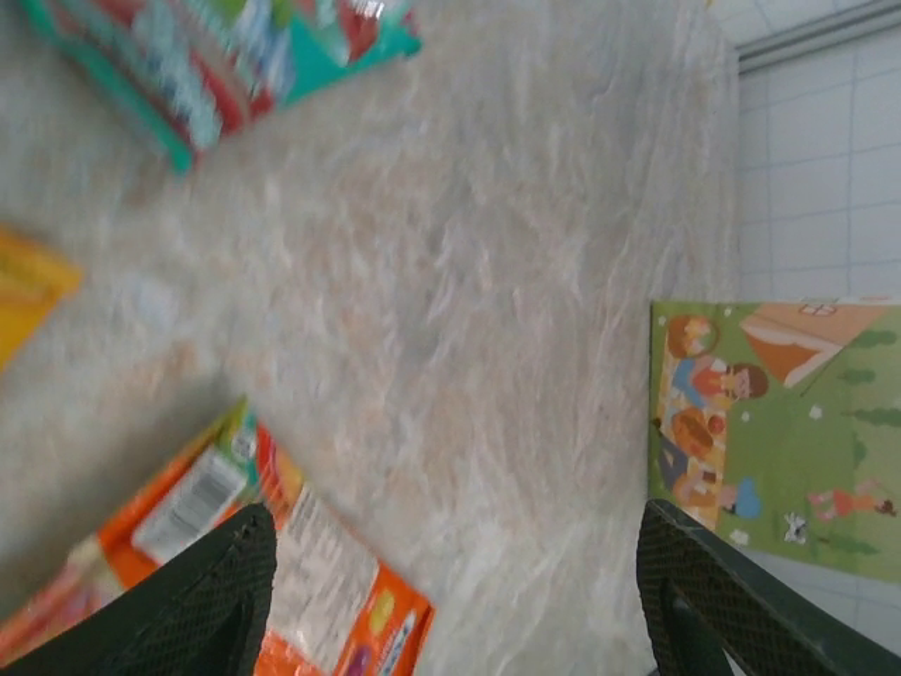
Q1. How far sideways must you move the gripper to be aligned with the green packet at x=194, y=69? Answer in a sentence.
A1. The left/right gap between the gripper fingers and the green packet at x=194, y=69 measures 8.5 cm left.

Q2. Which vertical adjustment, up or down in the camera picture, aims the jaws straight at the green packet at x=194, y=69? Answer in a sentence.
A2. The gripper, to aim squarely at the green packet at x=194, y=69, must move in the image up.

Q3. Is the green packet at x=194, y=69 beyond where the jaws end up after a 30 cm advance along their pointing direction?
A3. Nope.

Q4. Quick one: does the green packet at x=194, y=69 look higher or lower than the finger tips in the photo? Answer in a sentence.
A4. In the photo, the green packet at x=194, y=69 appears higher than the finger tips.

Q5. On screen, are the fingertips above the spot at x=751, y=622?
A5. Yep.

